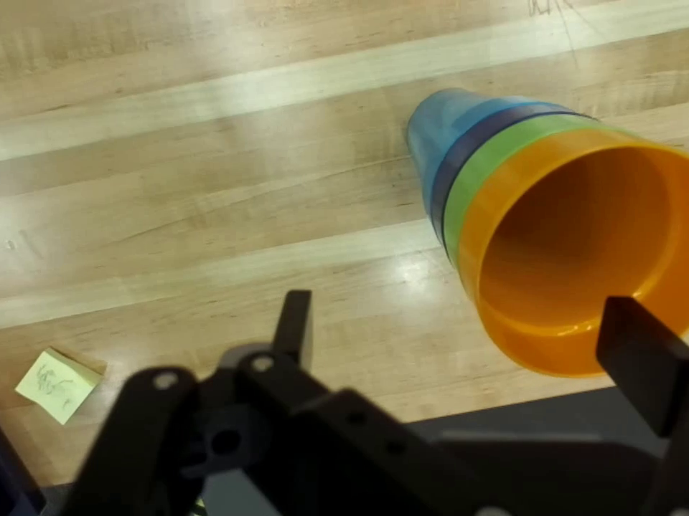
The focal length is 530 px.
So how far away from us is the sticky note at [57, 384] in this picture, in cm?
Looks like 44.1 cm.
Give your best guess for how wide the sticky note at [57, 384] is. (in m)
0.050 m
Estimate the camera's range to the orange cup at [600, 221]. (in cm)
Maybe 23.7 cm.
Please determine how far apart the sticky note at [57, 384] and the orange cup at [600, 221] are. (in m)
Somewhere around 0.434 m.
